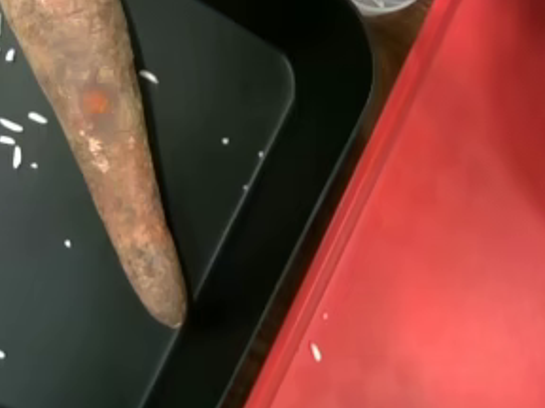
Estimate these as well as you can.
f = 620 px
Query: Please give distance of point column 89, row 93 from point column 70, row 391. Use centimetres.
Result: 10.0 centimetres
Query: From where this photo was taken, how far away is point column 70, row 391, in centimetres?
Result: 19.9 centimetres
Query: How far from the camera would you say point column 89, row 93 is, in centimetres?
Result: 17.1 centimetres
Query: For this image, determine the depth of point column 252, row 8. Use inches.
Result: 7.8 inches
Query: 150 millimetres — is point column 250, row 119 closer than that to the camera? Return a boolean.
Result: false
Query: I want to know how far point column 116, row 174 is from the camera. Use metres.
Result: 0.179 metres
